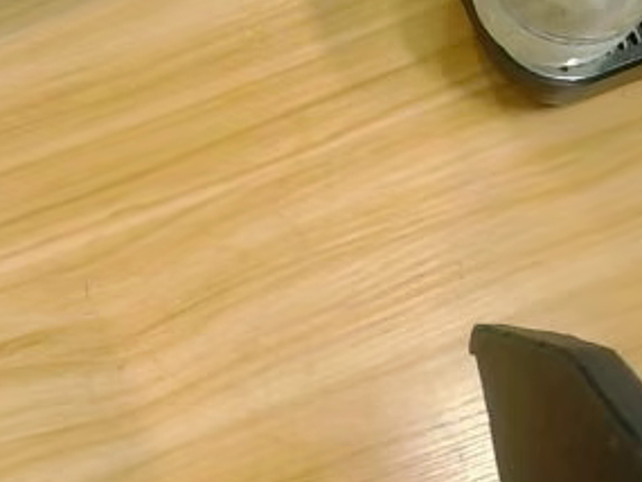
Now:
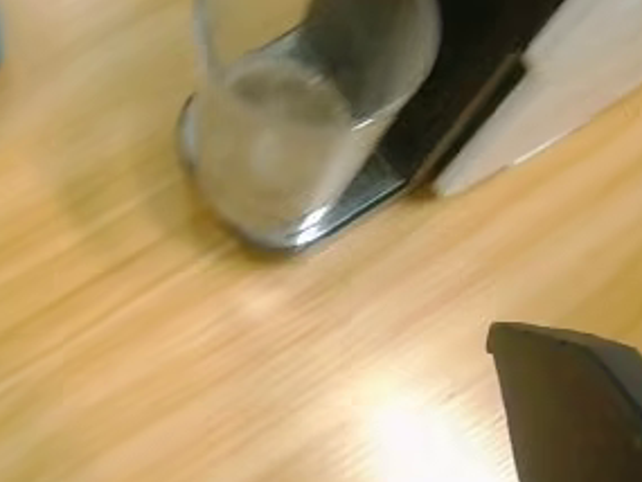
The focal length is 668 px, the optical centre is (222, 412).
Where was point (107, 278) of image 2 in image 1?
[345, 96]
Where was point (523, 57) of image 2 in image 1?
out of view
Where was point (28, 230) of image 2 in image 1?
[273, 34]
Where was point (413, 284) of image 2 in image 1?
out of view
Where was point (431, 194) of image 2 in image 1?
out of view
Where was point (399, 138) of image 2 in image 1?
out of view
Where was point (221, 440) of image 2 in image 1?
[433, 285]
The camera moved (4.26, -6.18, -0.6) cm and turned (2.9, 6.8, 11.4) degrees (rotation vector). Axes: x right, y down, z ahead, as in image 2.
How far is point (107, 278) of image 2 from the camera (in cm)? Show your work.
In image 1: (345, 96)
Lens distortion: small
Corrected for the turn = (345, 96) rotated by (-2.9, -6.8, -11.4) degrees = (204, 129)
Disparity in y = 129 − 278 = -149 px
Pixels from centre = 129 − 412 = -283 px
Depth = (focal length × move down − pixels from centre × move ahead) ÷ disparity = (668 × (-6.18) − (-283) × (-0.6)) ÷ (-149) = (-4128.24 − 169.8) ÷ (-149) = -4298.04 ÷ (-149) = 28.8 cm
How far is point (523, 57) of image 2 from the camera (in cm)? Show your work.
In image 1: out of view, so can't triangulate
Depth by eye ≈ 20.1 cm
